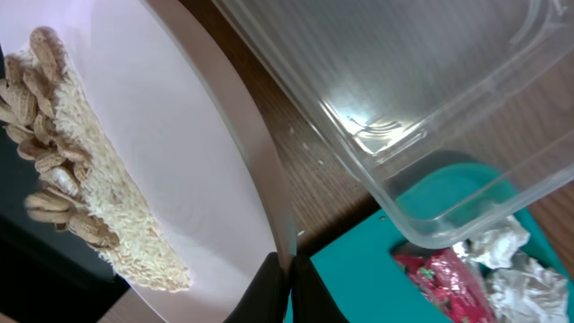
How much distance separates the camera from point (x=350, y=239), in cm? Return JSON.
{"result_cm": 24}
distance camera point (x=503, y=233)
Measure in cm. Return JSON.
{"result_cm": 22}
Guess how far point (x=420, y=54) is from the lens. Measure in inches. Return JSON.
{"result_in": 8}
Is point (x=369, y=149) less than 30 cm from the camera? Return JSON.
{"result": true}
